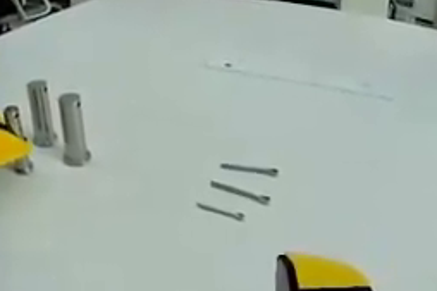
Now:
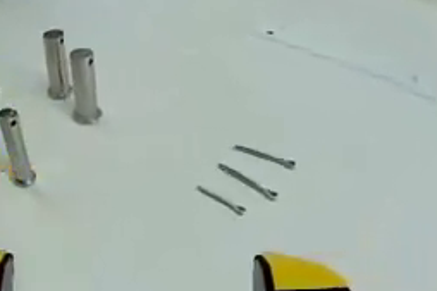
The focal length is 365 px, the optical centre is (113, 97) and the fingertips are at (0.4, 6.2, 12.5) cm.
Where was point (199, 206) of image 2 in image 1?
[199, 220]
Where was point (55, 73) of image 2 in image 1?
[40, 122]
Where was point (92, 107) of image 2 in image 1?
[81, 149]
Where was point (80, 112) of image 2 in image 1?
[70, 156]
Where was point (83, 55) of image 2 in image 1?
[70, 100]
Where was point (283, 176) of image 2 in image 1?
[269, 183]
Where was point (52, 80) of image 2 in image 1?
[37, 129]
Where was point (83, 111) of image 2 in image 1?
[73, 154]
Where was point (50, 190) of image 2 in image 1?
[51, 223]
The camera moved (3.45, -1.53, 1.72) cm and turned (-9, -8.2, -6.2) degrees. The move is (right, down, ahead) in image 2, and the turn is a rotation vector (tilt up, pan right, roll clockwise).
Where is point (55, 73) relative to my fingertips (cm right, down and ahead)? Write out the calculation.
In image 1: (40, 122)
Lens distortion: small
Without the rotation = (40, 122) rotated by (9, 8.2, 6.2) degrees = (94, 60)
Shift in x = 94 − 55 = 39 px
Pixels from centre = 94 − 113 = -19 px
Depth = (focal length × move right − pixels from centre × move ahead) / shift = (365 × 3.45 − (-19) × 1.72) / 39 = (1259.25 − (-32.68)) / 39 = 1291.93 / 39 = 33.1 cm
Right of the camera = (x − centre x) × depth / focal length = (55 − 113) × 33.1 / 365 = -5.3 cm
Down from the camera = (y − centre y) × depth / focal length = (73 − 97) × 33.1 / 365 = -2.2 cm
From the fingertips = (right, down, depth) − fingertips = (-5.3, -2.2, 33.1) − (0.4, 6.2, 12.5) = (-5.7, -8.4, 20.6) cm
Between the fingers? no
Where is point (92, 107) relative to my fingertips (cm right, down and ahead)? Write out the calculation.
In image 1: (81, 149)
Lens distortion: small
Without the rotation = (81, 149) rotated by (9, 8.2, 6.2) degrees = (131, 90)
Shift in x = 131 − 92 = 39 px
Pixels from centre = 131 − 113 = 18 px
Depth = (focal length × move right − pixels from centre × move ahead) / shift = (365 × 3.45 − 18 × 1.72) / 39 = (1259.25 − 30.96) / 39 = 1228.29 / 39 = 31.5 cm
Right of the camera = (x − centre x) × depth / focal length = (92 − 113) × 31.5 / 365 = -1.8 cm
Down from the camera = (y − centre y) × depth / focal length = (107 − 97) × 31.5 / 365 = 0.9 cm
From the fingertips = (right, down, depth) − fingertips = (-1.8, 0.9, 31.5) − (0.4, 6.2, 12.5) = (-2.2, -5.3, 19.0) cm
Between the fingers? no
